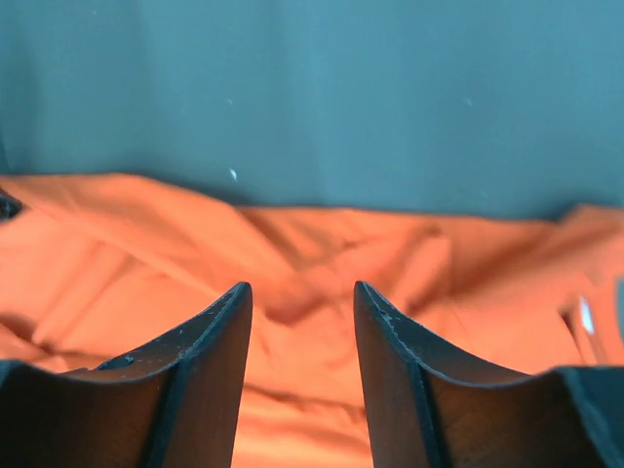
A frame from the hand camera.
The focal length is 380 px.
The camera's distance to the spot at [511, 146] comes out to 0.247 m.
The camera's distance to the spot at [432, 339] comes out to 0.089 m.
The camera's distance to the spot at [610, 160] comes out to 0.239 m.
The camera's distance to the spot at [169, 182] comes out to 0.289 m.
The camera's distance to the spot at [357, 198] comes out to 0.268 m.
